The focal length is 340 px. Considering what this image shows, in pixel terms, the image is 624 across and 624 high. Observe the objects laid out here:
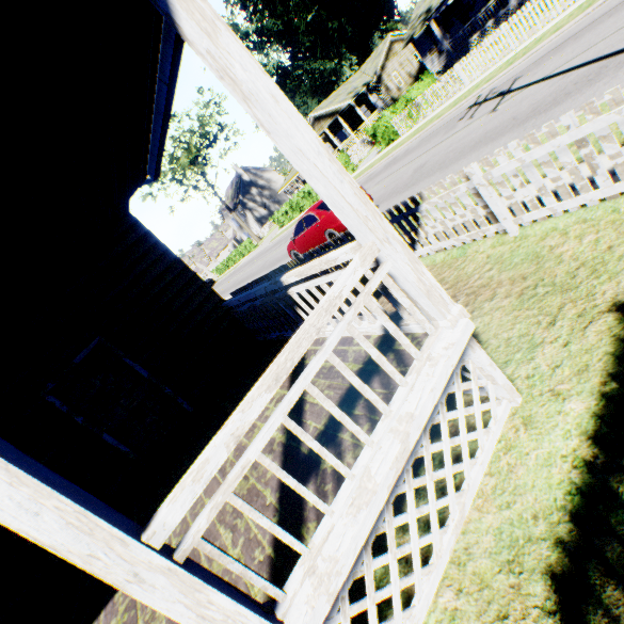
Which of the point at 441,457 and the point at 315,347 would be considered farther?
the point at 315,347

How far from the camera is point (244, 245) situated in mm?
49449

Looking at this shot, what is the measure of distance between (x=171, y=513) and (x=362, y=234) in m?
2.16

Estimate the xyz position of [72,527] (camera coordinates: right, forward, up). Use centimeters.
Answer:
(-109, 155, -98)

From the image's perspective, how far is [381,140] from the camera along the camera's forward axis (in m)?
23.4

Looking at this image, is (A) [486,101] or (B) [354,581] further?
(A) [486,101]

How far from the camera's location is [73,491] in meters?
1.64

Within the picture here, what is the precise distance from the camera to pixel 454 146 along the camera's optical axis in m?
11.2

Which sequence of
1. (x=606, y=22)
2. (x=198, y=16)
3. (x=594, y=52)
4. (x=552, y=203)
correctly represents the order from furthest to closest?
(x=606, y=22) > (x=594, y=52) > (x=552, y=203) > (x=198, y=16)

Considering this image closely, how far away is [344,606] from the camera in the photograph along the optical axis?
7.36ft

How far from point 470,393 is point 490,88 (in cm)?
1550

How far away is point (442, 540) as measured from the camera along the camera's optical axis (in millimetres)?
2721

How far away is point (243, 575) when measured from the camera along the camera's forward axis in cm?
196

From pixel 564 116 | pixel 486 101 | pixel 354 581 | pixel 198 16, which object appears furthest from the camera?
pixel 486 101

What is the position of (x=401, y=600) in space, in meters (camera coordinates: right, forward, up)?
(0.70, 2.71, -2.24)

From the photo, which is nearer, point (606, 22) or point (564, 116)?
point (564, 116)

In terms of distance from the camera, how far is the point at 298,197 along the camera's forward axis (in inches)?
1311

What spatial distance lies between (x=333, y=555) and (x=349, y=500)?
32 cm

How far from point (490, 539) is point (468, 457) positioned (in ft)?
2.26

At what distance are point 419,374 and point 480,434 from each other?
898 mm

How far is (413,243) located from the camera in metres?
6.50

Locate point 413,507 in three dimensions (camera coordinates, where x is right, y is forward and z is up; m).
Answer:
(0.75, 2.59, -1.45)

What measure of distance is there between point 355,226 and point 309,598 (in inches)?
94.8
